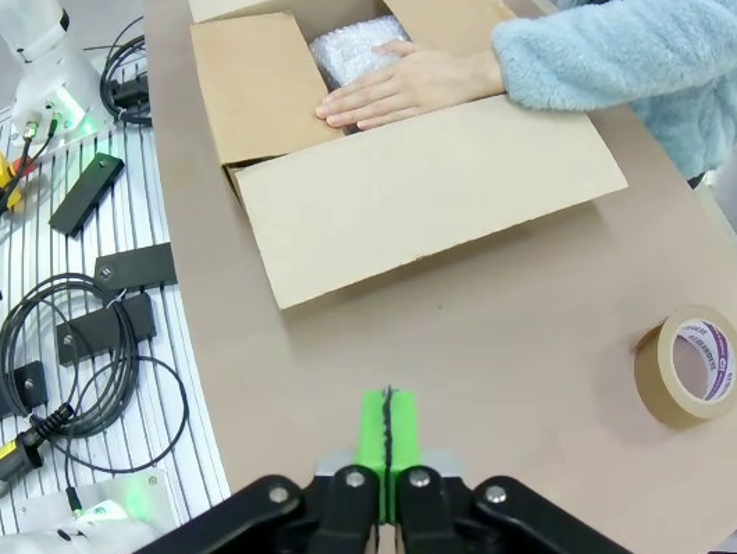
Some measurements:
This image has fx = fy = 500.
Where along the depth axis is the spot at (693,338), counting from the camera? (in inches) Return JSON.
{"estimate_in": 16.7}
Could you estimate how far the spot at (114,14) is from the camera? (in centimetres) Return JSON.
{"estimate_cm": 212.8}
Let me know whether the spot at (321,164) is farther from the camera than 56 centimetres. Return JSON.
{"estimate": false}
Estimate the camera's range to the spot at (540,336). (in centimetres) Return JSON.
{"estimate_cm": 44.6}
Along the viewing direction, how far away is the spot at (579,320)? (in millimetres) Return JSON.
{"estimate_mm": 452}
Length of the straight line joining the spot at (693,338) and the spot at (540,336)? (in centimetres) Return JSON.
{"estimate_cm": 16.8}
